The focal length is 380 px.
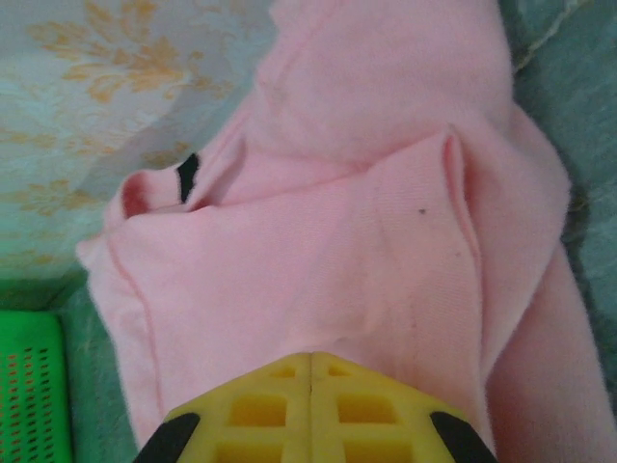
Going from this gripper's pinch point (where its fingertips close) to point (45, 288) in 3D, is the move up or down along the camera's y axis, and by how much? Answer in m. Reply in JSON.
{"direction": "down", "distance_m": 0.032}

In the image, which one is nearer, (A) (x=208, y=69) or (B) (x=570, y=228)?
(B) (x=570, y=228)

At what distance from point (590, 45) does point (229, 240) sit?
118 millimetres

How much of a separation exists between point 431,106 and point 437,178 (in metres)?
0.02

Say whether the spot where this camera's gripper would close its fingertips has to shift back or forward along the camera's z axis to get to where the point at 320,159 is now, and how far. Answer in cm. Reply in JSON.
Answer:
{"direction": "forward", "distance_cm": 2.1}

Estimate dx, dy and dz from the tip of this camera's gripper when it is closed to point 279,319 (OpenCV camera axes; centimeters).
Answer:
(-1.1, -0.5, 3.2)

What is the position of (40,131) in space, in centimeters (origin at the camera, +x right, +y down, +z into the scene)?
(-12.8, -4.6, 17.6)

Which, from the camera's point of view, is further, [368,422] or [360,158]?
[360,158]

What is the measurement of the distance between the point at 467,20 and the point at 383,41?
0.065 ft

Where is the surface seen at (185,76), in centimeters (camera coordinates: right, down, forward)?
(-5.5, -6.5, 16.1)

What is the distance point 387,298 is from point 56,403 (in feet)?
1.31

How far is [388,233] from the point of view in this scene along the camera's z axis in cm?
9.2

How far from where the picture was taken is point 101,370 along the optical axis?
29.2cm

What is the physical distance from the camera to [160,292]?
177 mm

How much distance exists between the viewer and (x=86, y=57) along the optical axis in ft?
0.46

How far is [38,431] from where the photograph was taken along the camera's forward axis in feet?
1.11

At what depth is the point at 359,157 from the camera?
4.05 inches

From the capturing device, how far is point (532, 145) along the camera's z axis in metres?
0.08

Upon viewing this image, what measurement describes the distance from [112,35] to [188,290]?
103 millimetres

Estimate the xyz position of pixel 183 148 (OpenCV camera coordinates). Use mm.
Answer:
(-72, -45, 209)

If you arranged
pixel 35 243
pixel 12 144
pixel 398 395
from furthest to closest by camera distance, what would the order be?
pixel 35 243 > pixel 12 144 > pixel 398 395

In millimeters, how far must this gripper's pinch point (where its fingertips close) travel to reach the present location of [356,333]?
16

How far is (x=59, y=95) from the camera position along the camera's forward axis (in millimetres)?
156

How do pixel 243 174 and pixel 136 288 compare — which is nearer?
pixel 243 174

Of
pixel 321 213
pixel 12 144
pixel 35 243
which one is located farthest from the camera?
pixel 35 243

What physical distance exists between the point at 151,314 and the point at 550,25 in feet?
0.61

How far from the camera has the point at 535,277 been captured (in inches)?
2.91
